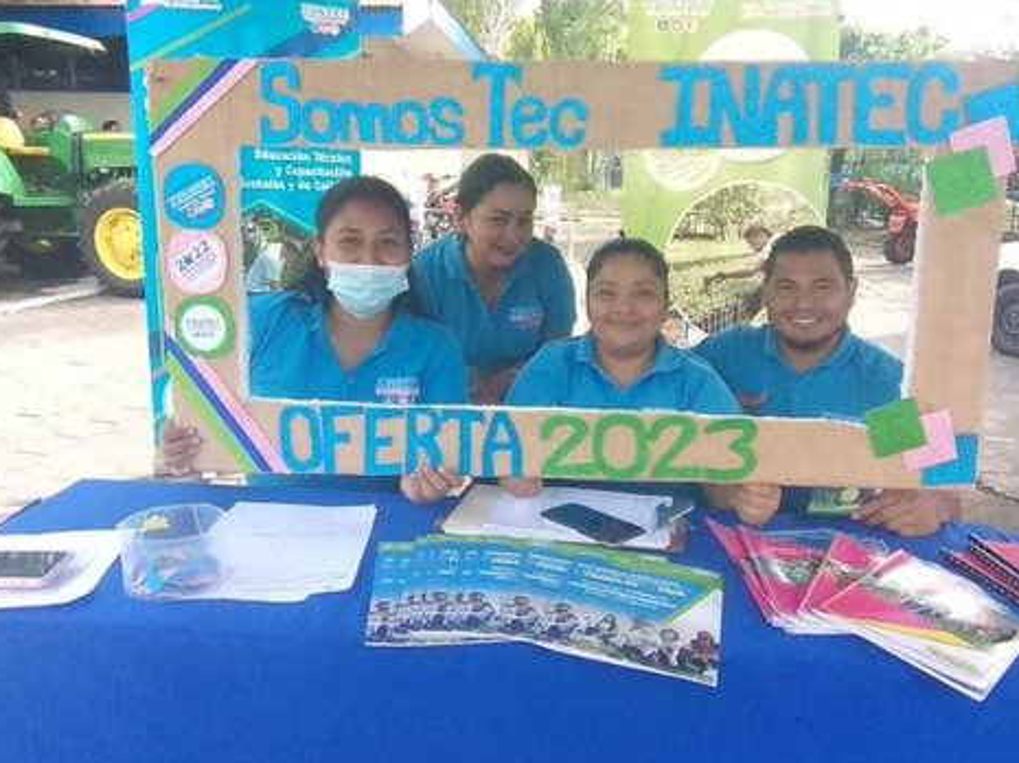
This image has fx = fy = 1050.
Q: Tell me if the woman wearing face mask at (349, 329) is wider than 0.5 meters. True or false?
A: False
